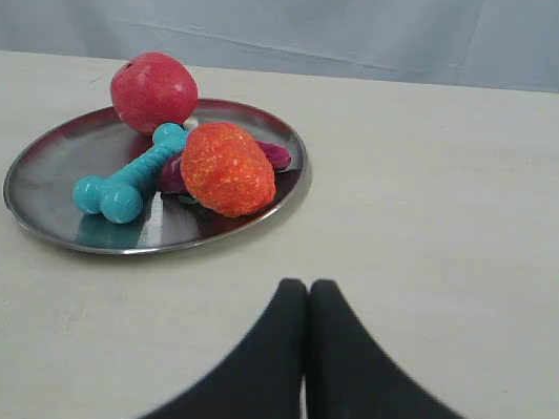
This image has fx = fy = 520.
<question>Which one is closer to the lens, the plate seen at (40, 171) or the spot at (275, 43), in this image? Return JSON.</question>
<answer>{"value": "plate seen at (40, 171)"}</answer>
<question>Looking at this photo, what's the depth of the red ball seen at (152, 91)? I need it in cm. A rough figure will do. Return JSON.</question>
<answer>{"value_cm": 51}</answer>
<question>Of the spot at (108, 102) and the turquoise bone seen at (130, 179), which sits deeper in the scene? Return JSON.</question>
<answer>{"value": "spot at (108, 102)"}</answer>
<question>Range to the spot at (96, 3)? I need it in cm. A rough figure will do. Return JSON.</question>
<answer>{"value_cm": 110}</answer>
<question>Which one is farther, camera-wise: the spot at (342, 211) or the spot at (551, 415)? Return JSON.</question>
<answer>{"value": "spot at (342, 211)"}</answer>
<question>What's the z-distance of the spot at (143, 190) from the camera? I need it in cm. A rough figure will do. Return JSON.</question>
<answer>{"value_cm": 45}</answer>
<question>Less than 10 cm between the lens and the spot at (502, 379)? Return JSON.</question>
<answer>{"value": false}</answer>
